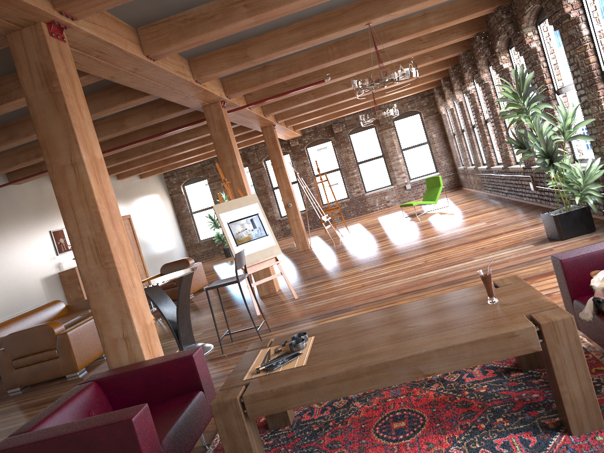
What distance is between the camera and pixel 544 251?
5.79m

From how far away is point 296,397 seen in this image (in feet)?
8.22

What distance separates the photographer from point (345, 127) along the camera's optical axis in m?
16.9

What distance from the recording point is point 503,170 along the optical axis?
35.2 ft

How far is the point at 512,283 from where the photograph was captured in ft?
10.1

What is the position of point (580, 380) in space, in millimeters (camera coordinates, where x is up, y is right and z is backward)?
(-797, 1245, -2333)

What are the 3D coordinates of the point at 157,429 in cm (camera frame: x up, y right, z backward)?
(-128, -81, -294)

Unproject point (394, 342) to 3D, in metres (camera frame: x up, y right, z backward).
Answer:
(-0.71, 0.47, -2.65)

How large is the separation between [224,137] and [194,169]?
9910 mm

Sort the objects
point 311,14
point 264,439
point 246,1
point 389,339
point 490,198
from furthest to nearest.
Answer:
1. point 490,198
2. point 311,14
3. point 246,1
4. point 264,439
5. point 389,339

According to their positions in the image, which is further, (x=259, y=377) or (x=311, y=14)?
(x=311, y=14)

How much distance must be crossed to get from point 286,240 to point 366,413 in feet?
43.6

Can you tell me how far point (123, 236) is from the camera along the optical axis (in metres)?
3.92

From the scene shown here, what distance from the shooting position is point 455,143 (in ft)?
52.6

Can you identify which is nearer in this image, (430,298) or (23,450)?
(23,450)

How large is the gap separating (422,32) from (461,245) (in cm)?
315

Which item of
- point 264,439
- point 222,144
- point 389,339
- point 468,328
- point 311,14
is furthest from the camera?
point 222,144

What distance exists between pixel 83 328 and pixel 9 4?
4.68 metres

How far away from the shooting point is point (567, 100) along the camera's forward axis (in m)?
6.98

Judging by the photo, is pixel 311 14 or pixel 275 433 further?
pixel 311 14

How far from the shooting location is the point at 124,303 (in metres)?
3.71

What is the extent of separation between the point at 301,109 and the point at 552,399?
10.2m

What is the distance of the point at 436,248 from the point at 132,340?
5.24 meters
